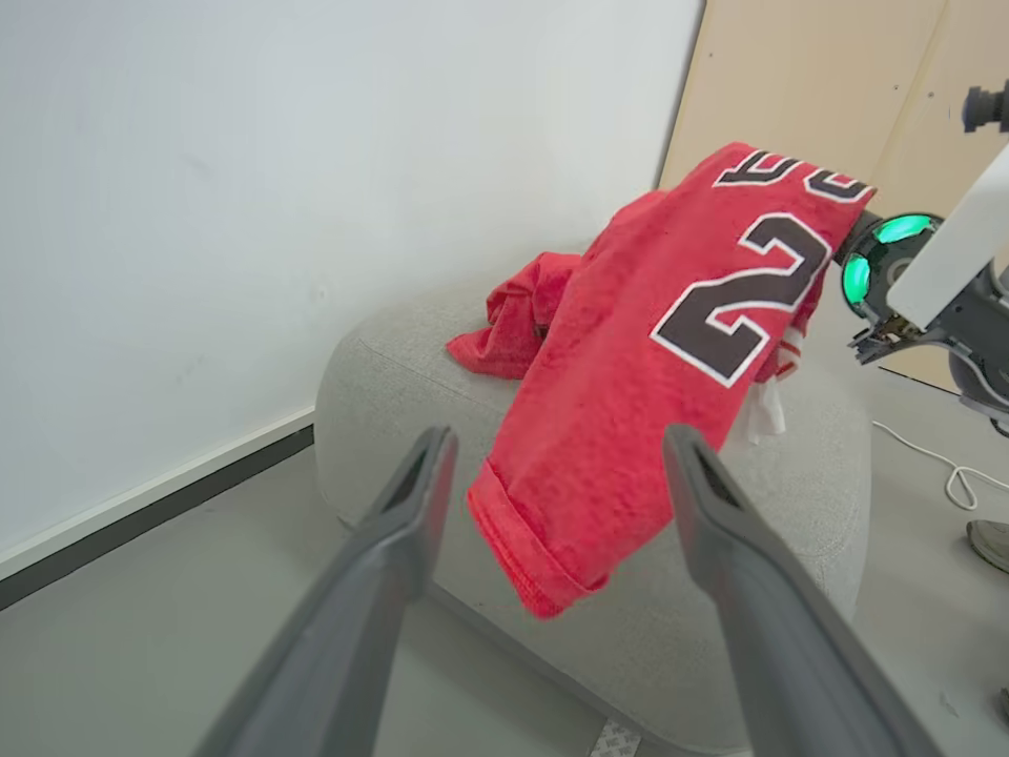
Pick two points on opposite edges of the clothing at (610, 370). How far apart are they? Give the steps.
True size ≈ 24.1 cm
Edge pixels: (477, 526), (793, 159)
Size in pixels = √((793 - 477)² + (526 - 159)²) = 484 px
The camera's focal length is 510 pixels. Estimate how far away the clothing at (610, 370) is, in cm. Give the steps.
Distance = focal length · true size / size in pixels = 510 · 24.1 / 484 = 25.4 cm
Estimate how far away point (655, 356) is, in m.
0.24
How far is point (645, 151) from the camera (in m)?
1.52
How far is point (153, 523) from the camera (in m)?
0.66
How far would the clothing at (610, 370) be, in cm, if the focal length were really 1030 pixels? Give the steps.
Distance = focal length · true size / size in pixels = 1030 · 24.1 / 484 = 51.3 cm
